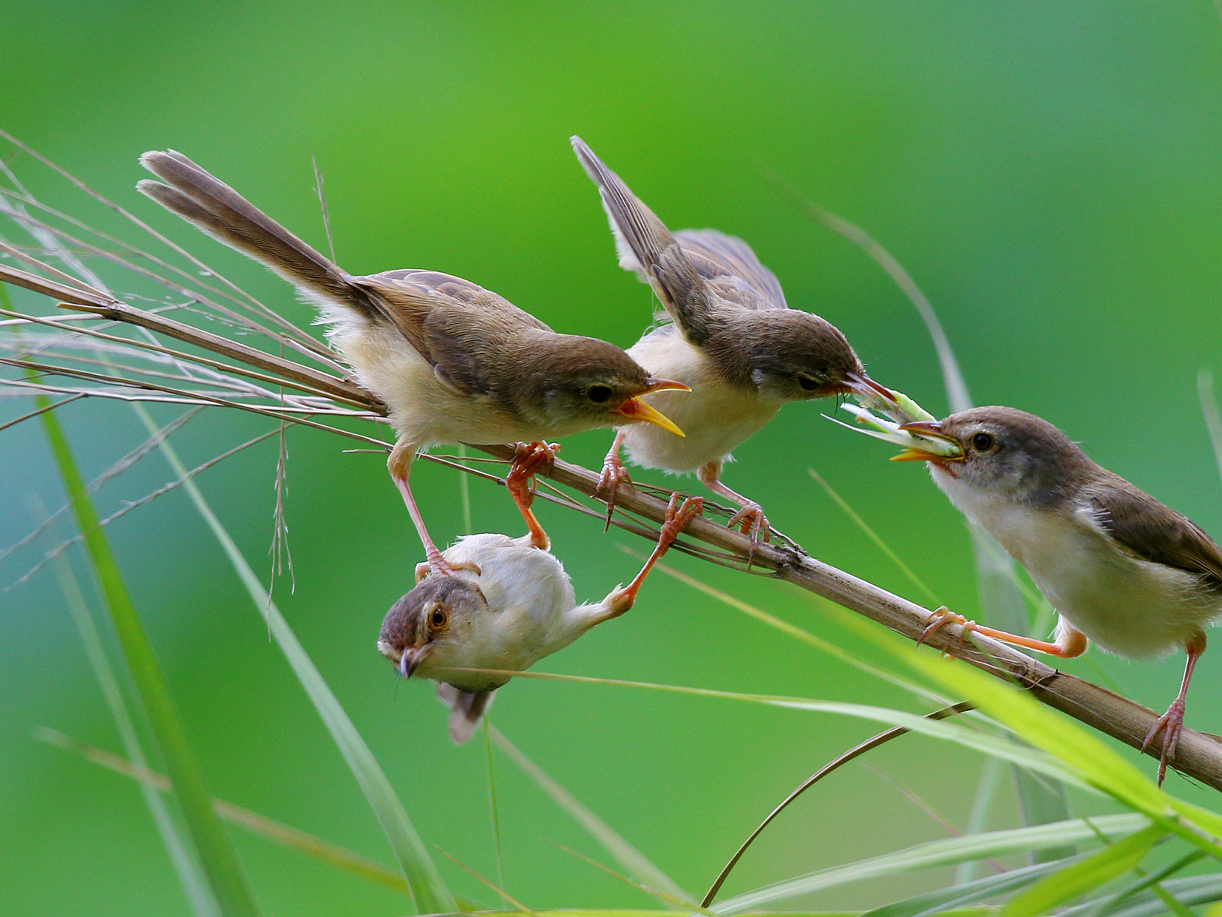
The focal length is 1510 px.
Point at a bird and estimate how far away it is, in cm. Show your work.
Location: (433, 347)
Opposite edges: (143, 183), (679, 433)
Span in pixels = √((679 - 143)² + (433 - 183)²) = 591 px
True span ≈ 11.5 cm
Distance from the camera = focal length · true span / span in pixels = 1510 · 11.5 / 591 = 29.4 cm
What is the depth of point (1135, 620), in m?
0.303
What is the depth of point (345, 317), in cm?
31.2
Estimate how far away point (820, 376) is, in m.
0.337
